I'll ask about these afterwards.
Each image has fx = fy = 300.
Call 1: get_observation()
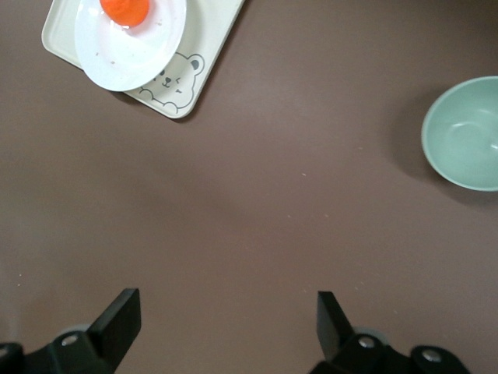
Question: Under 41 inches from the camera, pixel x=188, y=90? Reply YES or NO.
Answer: YES

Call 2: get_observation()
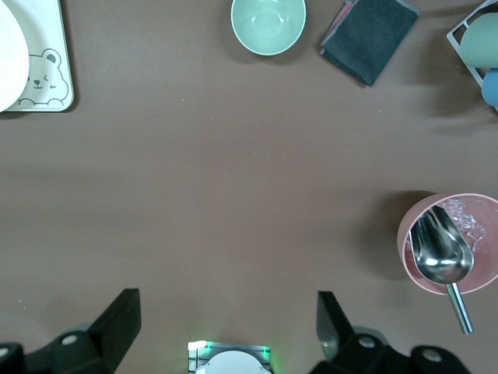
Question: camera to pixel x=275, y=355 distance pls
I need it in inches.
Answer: around 28.3 inches

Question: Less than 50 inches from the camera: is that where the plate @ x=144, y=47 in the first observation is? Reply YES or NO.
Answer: YES

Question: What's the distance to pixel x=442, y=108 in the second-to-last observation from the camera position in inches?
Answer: around 14.0 inches

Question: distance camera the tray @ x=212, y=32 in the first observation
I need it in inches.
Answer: around 18.8 inches

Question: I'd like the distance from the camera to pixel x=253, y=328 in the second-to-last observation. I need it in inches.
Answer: around 17.8 inches

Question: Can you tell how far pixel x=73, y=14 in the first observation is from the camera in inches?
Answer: around 22.5 inches

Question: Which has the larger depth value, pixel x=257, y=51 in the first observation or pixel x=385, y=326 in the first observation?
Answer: pixel x=257, y=51 in the first observation

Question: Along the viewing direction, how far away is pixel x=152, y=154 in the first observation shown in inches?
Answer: around 20.2 inches

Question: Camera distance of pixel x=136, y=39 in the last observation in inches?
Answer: around 21.5 inches

